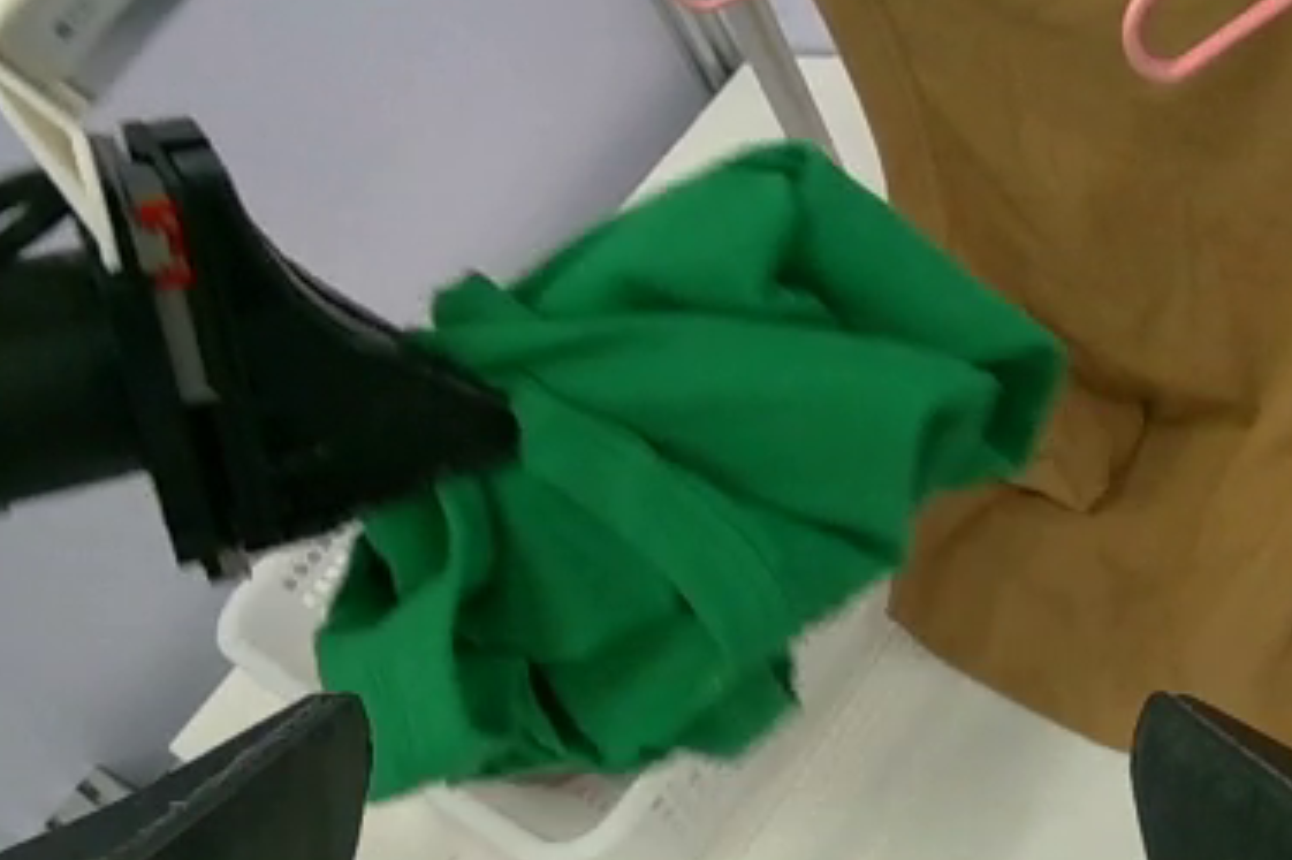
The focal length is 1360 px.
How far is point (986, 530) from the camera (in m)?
0.691
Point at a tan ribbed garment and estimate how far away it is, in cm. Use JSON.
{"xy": [1283, 516], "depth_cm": 60.1}
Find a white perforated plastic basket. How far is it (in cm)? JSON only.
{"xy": [661, 816], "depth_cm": 58.7}
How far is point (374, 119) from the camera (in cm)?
94.4
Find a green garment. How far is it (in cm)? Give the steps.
Position in the image: (754, 367)
Endpoints: (436, 304), (790, 643)
Span in pixels = sqrt((790 - 436)^2 + (643 - 304)^2) = 490 px
True span ≈ 13.8 cm
Distance from the camera = focal length * true span / span in pixels = 1360 * 13.8 / 490 = 38.3 cm
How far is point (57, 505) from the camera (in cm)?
85.2
